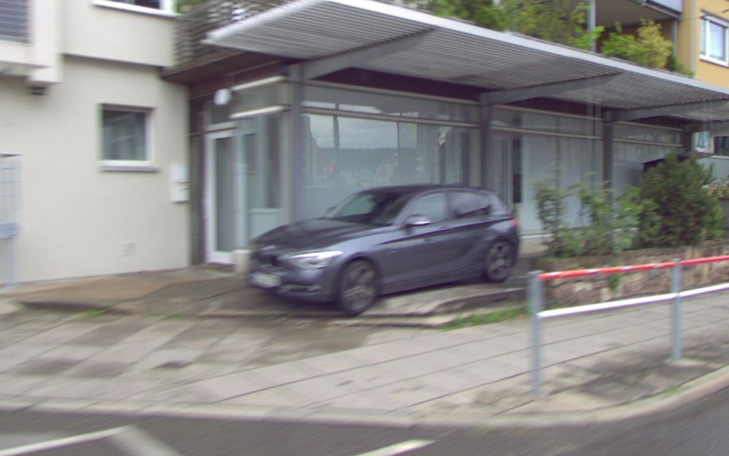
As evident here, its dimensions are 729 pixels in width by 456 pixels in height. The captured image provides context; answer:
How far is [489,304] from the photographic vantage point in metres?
8.83

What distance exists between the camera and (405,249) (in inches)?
338

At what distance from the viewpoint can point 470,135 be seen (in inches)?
520

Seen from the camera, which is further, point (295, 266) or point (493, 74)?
point (493, 74)

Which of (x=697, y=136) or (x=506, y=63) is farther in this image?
(x=697, y=136)

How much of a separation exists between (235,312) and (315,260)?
121cm

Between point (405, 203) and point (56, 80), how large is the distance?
567cm

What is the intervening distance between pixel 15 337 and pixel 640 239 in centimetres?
934

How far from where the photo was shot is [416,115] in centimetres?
1222

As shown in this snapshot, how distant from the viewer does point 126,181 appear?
1158 cm

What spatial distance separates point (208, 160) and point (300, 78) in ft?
11.3

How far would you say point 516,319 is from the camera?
8422 mm

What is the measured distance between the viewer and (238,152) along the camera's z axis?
1102cm

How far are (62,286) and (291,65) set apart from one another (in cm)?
450

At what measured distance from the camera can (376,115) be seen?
11.3 metres

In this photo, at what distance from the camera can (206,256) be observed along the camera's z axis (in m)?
12.7

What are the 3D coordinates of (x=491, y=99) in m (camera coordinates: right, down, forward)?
(2.36, -2.30, 12.81)

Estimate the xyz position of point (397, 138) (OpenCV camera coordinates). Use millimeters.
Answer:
(576, -1500, 11952)

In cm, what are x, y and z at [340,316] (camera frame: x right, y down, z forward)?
(-28, 101, 821)

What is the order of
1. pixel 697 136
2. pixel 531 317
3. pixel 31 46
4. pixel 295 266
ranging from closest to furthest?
pixel 295 266, pixel 531 317, pixel 31 46, pixel 697 136

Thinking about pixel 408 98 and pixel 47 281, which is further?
pixel 408 98

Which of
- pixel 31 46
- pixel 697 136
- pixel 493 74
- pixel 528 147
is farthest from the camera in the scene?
pixel 697 136

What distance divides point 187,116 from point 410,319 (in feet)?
21.1
